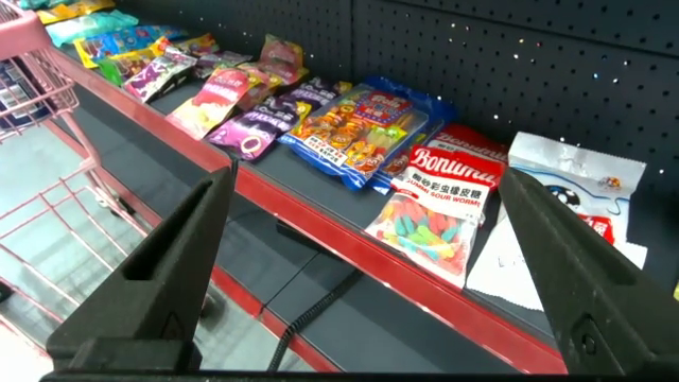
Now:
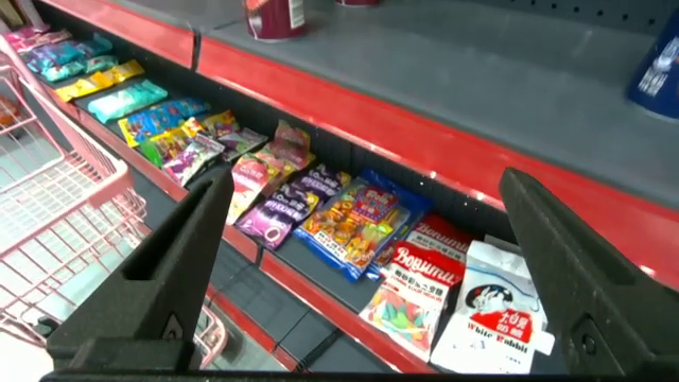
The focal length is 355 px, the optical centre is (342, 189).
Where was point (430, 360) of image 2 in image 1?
[465, 285]
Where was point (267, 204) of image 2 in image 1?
[247, 115]
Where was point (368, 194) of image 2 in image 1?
[374, 98]
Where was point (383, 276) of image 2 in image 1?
[395, 188]
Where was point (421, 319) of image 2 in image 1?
[452, 232]
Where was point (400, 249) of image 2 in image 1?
[418, 151]
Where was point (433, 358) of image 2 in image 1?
[469, 283]
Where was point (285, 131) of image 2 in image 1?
[274, 48]
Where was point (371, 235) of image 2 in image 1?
[379, 139]
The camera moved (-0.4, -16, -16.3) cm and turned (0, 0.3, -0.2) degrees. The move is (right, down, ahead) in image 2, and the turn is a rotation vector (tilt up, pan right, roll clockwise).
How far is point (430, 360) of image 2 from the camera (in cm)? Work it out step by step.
Same point in image 1: (465, 285)
Lens distortion: small
Corrected for the turn = (465, 285) rotated by (0, -0.3, 0.2) degrees = (463, 285)
Disparity in y = 285 - 360 = -75 px
Pixels from centre = 285 - 189 = 96 px
Depth = (focal length * move down - pixels from centre * move ahead) / disparity = (355 * (-16) - 96 * (-16.3)) / (-75) = (-5680 - (-1564.8)) / (-75) = -4115.2 / (-75) = 54.9 cm
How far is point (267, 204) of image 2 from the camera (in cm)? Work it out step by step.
Same point in image 1: (247, 115)
Lens distortion: small
Corrected for the turn = (247, 115) rotated by (0, -0.3, 0.2) degrees = (245, 115)
Disparity in y = 115 - 204 = -89 px
Pixels from centre = 115 - 189 = -74 px
Depth = (focal length * move down - pixels from centre * move ahead) / disparity = (355 * (-16) - (-74) * (-16.3)) / (-89) = (-5680 - 1206.2) / (-89) = -6886.2 / (-89) = 77.4 cm
